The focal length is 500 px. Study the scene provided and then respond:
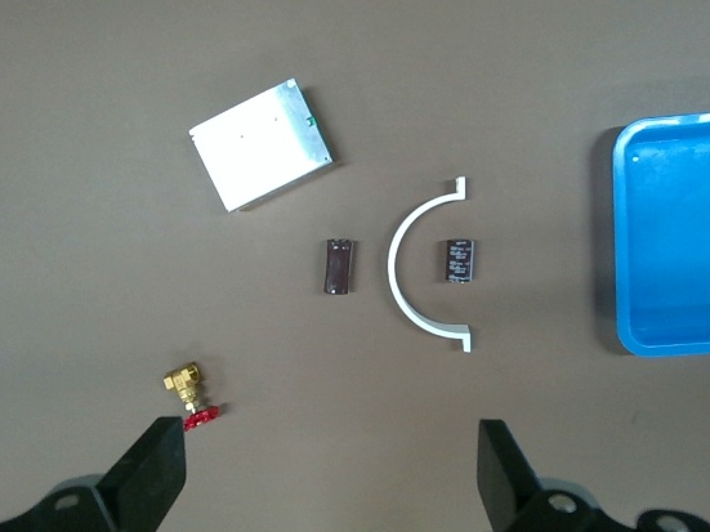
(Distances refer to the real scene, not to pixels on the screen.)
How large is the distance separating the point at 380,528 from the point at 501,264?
1.208ft

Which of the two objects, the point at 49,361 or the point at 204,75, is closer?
the point at 204,75

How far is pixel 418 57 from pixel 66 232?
46.9cm

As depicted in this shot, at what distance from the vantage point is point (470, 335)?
0.595 m

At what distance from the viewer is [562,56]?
546 millimetres

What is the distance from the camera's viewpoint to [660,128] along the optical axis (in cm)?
52.1

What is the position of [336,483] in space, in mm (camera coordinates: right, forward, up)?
(-23, 633, -275)

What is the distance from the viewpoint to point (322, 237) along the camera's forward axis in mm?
591

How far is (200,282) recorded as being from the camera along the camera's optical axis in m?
0.608

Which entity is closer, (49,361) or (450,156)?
(450,156)

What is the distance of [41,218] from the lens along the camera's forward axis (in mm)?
609

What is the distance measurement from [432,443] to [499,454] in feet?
1.712

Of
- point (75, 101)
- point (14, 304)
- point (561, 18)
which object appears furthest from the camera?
point (14, 304)

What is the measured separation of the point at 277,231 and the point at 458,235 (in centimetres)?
21.2

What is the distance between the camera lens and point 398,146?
57.1cm

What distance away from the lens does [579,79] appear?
0.548 m

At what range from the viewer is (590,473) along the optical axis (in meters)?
0.610

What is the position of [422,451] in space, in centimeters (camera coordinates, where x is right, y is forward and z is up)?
(8.3, 61.9, -23.0)

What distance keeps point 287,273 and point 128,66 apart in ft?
1.000

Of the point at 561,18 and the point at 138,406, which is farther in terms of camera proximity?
the point at 138,406

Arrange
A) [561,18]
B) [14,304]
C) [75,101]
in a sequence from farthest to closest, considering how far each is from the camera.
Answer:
[14,304]
[75,101]
[561,18]

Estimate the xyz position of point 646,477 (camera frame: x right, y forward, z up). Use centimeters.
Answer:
(35.7, 60.6, -25.9)

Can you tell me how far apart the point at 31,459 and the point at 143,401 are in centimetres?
17.5
